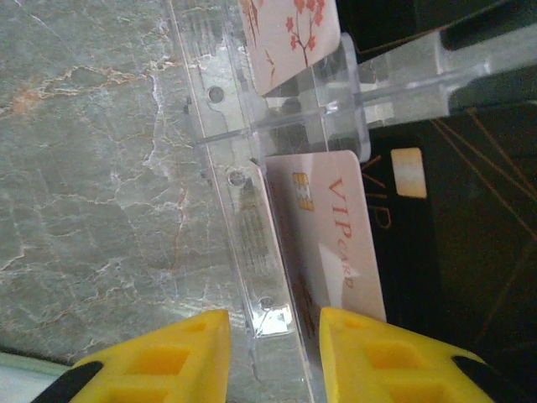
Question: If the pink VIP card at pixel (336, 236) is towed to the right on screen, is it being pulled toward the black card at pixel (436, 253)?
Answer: yes

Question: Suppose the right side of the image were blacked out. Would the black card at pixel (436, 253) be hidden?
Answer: yes

